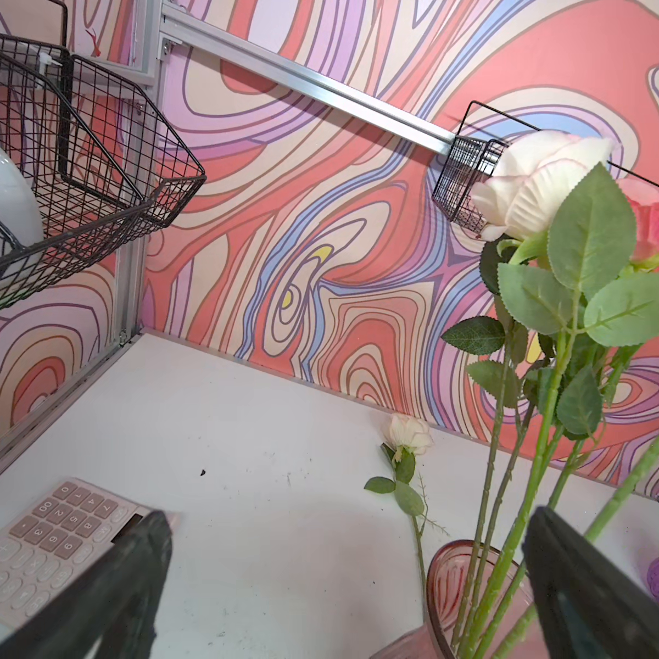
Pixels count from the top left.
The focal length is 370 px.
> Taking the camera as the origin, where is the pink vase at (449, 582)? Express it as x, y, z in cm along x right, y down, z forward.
[7.3, 16.8, 25.6]
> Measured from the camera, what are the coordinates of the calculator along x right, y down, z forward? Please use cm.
[-27.4, 19.0, 35.5]
